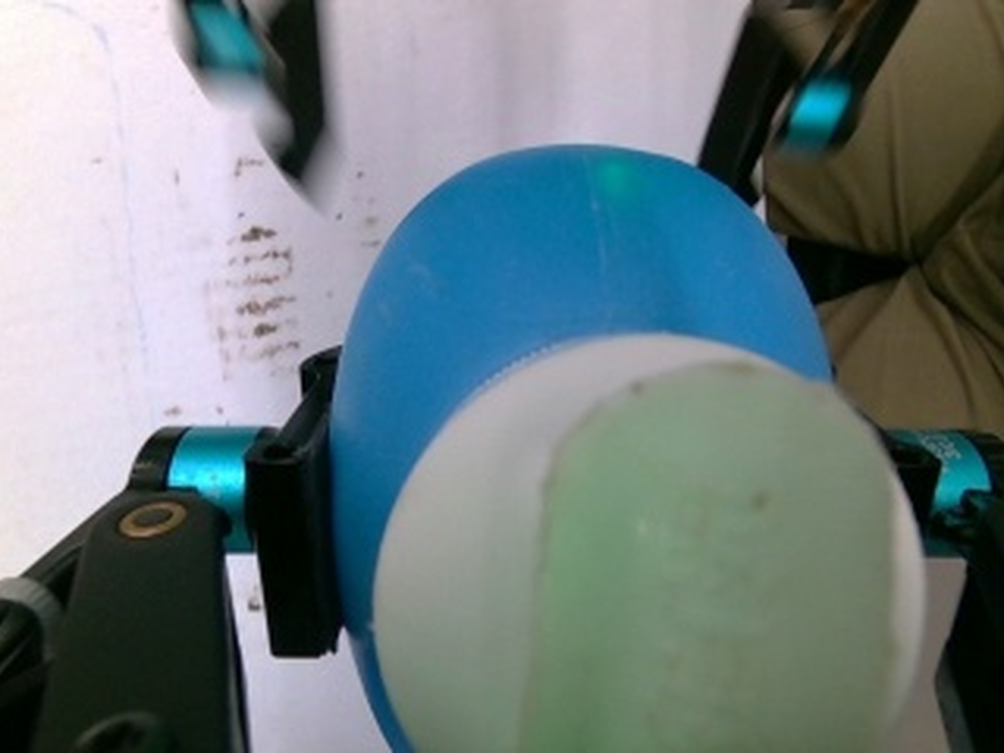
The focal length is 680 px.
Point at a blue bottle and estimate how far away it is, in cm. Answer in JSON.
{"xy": [572, 315], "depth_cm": 7.6}
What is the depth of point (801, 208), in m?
0.47
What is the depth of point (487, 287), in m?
0.08
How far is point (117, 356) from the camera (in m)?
0.33
